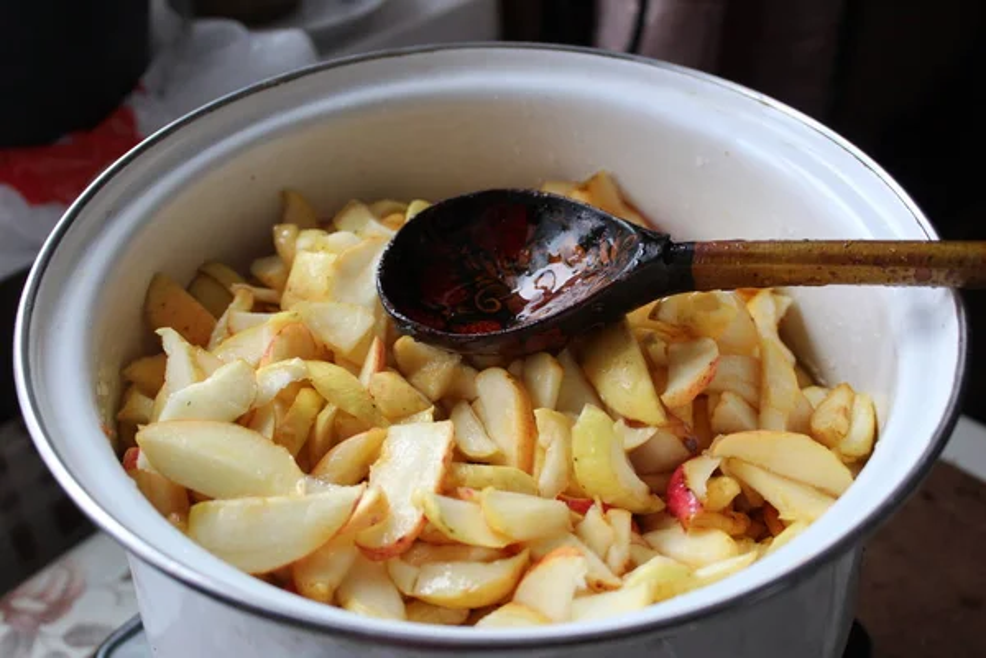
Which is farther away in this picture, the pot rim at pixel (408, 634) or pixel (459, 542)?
pixel (459, 542)

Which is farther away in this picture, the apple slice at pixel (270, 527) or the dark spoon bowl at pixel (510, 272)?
dark spoon bowl

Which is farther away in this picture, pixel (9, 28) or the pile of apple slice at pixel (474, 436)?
pixel (9, 28)

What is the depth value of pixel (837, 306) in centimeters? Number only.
49.8

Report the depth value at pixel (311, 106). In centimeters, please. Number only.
52.6

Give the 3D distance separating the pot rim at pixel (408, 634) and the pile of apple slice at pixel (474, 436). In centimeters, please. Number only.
12.1

